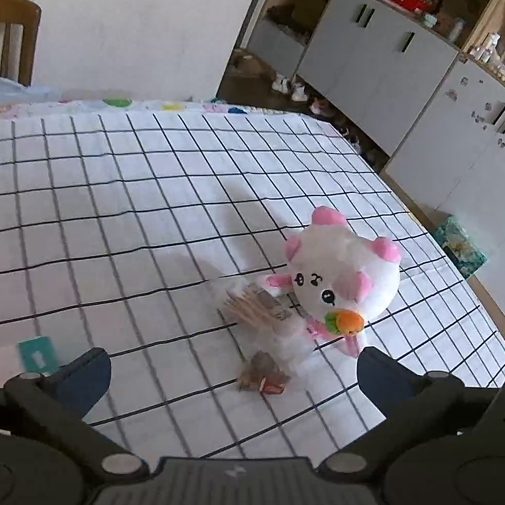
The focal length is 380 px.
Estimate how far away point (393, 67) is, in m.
1.934
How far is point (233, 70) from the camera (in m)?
2.599
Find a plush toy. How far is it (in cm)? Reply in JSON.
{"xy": [345, 277], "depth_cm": 31.4}
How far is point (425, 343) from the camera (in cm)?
39.6
